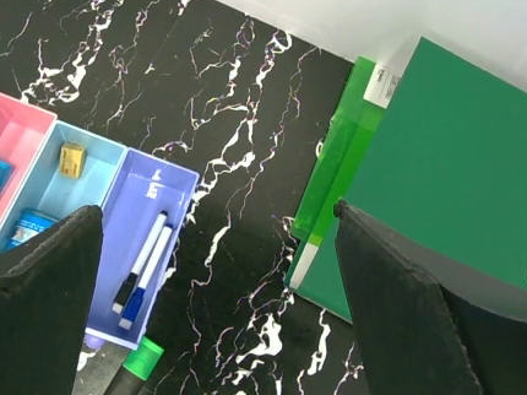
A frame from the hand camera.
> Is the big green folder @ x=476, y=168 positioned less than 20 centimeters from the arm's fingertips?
Nope
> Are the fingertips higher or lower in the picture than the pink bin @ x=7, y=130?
Lower
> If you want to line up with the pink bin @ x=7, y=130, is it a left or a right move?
Left
